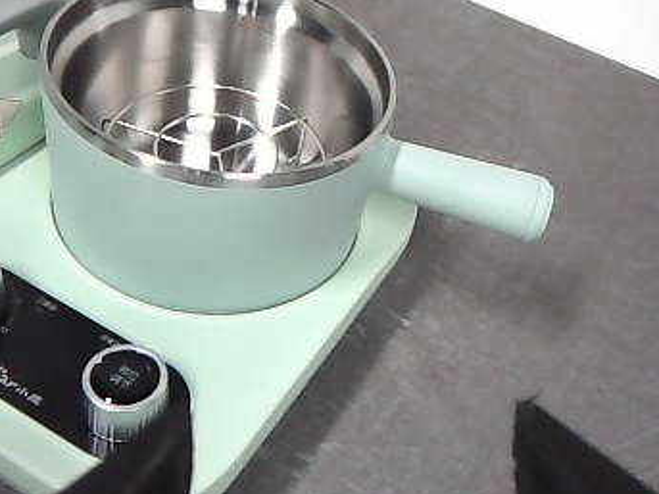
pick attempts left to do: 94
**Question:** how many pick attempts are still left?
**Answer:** there are 94 pick attempts left.

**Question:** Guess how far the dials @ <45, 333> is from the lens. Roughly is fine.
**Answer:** about 370 mm

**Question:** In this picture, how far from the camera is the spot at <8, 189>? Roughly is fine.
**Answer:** about 426 mm

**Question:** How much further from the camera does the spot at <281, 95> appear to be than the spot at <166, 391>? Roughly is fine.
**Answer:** about 91 mm

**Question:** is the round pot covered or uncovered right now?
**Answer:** the pot is uncovered, with its top wide open.

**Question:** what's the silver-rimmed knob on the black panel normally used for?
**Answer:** adjusting the appliance's settings

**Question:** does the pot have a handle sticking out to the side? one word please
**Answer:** yes

